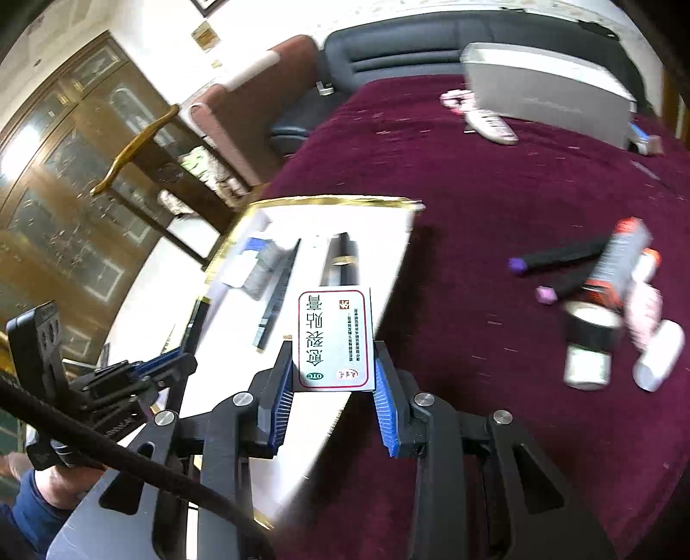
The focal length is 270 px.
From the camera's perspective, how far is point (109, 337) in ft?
7.028

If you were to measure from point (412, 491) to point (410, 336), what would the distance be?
134 millimetres

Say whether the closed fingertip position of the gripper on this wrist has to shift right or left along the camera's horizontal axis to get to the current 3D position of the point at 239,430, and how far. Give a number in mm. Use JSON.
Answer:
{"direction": "left", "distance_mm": 28}

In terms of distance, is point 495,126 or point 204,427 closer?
point 204,427

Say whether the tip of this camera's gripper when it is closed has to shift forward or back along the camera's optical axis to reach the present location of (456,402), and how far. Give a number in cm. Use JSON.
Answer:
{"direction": "forward", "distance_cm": 4.7}

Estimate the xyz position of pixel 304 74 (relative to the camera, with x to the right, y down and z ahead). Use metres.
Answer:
(-0.169, -1.265, 1.233)

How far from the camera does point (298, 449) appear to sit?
204mm

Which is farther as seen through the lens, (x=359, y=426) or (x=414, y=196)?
(x=414, y=196)

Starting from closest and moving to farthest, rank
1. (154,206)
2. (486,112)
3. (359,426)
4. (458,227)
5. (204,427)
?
(204,427)
(359,426)
(458,227)
(486,112)
(154,206)

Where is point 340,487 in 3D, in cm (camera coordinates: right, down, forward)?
(0.7, 16.9, 17.3)

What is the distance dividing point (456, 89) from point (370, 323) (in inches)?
21.55

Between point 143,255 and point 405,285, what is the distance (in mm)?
3113

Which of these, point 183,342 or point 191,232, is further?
point 191,232

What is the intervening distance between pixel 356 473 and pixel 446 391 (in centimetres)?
9.9

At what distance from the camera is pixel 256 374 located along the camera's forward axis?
0.093 metres

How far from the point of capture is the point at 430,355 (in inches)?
8.05

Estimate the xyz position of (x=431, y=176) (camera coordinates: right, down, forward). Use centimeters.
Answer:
(12.6, -13.5, 30.1)

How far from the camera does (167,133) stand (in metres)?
2.298

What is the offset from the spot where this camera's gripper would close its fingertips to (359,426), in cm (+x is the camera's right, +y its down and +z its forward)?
(2.1, 8.2, 6.7)

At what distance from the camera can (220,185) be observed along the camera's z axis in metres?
1.485

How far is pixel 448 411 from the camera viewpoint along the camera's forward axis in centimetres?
7.0

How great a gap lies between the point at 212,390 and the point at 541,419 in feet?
1.091

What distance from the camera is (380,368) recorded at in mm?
99

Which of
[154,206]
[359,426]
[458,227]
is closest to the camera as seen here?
[359,426]

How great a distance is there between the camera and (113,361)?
1.878 meters

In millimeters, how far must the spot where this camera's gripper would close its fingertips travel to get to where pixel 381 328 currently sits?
114

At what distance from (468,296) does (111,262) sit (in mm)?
3168
